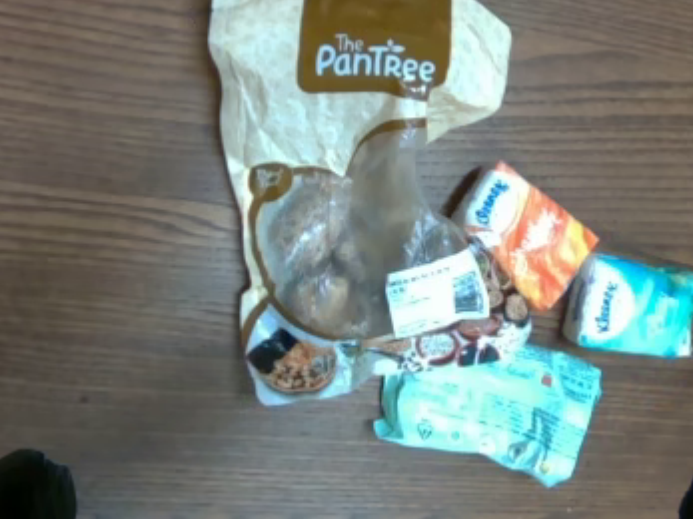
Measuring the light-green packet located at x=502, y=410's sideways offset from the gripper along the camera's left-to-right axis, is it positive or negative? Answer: positive
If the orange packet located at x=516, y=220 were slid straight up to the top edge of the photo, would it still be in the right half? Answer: yes
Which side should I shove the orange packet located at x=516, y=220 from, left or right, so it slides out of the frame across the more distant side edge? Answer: right
